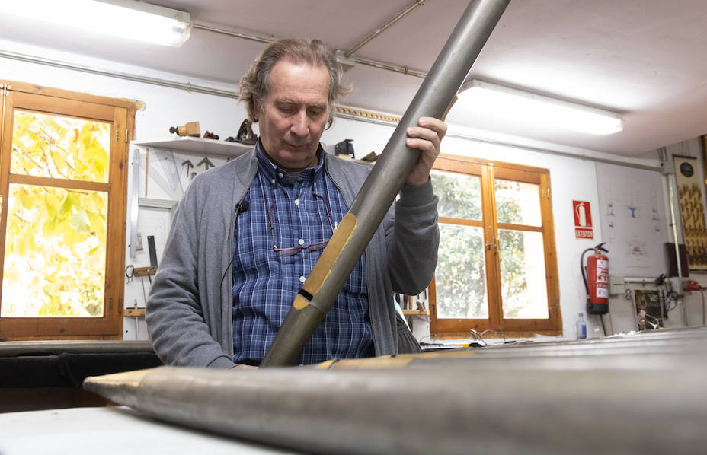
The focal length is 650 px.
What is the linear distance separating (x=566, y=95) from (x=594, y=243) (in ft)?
6.54

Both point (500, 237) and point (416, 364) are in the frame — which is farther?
point (500, 237)

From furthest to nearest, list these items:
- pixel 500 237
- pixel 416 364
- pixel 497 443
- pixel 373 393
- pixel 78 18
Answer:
pixel 500 237
pixel 78 18
pixel 416 364
pixel 373 393
pixel 497 443

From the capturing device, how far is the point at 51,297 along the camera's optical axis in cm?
440

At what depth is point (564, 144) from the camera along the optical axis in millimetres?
6921

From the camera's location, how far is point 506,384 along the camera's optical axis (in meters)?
0.27

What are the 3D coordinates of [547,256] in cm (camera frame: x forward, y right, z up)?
(652, 196, -29)

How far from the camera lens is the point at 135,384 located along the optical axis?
0.67 metres

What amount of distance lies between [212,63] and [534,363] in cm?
475

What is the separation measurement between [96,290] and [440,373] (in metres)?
4.59

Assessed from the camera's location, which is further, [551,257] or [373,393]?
[551,257]

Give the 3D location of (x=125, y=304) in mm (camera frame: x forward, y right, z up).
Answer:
(4597, -1546, -522)

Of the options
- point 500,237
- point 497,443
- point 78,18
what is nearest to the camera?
point 497,443

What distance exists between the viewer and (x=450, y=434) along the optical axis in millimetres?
282

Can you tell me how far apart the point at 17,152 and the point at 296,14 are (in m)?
2.05

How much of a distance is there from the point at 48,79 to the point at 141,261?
1.40m

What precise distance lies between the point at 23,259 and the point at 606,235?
18.1ft

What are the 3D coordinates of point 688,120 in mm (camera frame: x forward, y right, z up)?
(6093, 3235, 1033)

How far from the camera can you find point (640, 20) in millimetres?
4202

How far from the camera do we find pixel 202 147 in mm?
4791

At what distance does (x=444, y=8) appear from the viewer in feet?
13.3

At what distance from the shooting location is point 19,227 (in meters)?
4.37

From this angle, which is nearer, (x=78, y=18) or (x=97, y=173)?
(x=78, y=18)
